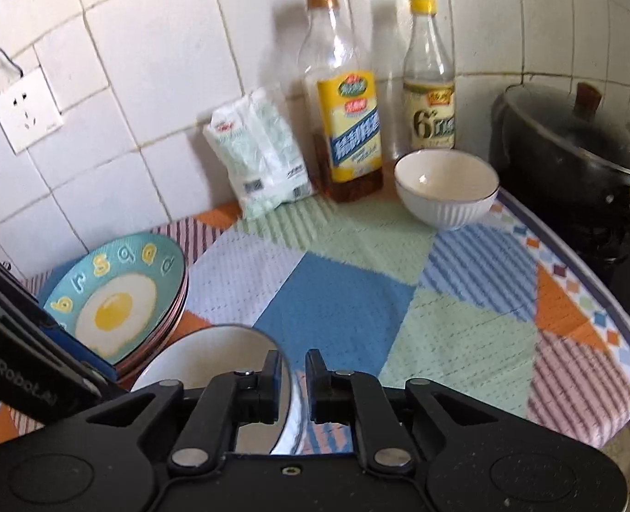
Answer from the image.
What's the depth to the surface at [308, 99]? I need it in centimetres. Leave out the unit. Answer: 37.5
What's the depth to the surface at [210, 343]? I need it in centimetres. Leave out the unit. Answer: 18.3
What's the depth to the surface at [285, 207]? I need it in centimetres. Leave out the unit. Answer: 44.6
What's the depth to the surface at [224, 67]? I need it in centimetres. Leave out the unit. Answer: 35.6
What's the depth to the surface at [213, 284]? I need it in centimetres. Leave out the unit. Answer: 35.8
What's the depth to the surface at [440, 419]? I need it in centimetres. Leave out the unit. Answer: 6.6
